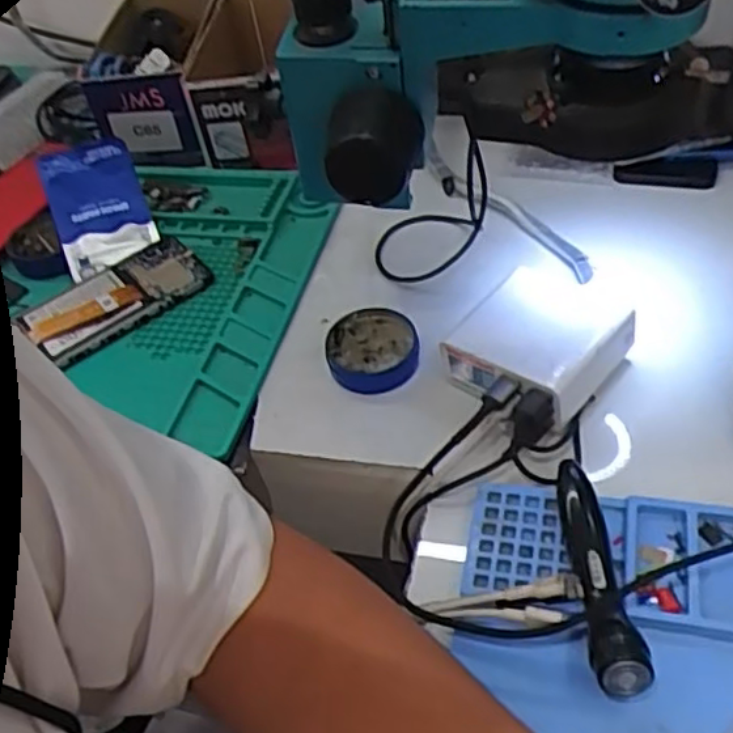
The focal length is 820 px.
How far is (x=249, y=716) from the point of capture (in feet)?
1.230

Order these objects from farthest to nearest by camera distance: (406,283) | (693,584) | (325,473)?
1. (406,283)
2. (325,473)
3. (693,584)

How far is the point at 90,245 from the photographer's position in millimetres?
680

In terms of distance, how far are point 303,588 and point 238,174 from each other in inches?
18.16

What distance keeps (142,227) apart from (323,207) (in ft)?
0.508

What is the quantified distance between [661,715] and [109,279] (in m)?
0.489

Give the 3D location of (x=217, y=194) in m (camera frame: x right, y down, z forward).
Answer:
(-0.134, -0.155, 0.736)

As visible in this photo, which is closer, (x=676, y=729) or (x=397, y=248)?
(x=676, y=729)

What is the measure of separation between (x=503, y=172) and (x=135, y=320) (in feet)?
1.062

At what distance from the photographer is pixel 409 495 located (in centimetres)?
49.5

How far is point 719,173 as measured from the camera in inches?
25.26

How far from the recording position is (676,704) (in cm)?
37.5

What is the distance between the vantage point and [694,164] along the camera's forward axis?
2.103 feet

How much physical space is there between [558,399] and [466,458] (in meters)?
0.070

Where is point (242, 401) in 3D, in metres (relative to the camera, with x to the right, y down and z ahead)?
(-0.083, 0.023, 0.551)

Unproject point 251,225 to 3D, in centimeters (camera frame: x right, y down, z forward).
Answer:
(-9.5, -11.6, 67.7)

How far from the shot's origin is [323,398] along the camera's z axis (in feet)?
1.776

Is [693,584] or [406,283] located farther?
[406,283]

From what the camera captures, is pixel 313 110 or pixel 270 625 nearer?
pixel 270 625

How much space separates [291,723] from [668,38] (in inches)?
13.91

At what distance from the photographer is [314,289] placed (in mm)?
615

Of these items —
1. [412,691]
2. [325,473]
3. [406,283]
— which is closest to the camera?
[412,691]

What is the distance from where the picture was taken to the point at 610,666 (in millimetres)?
358
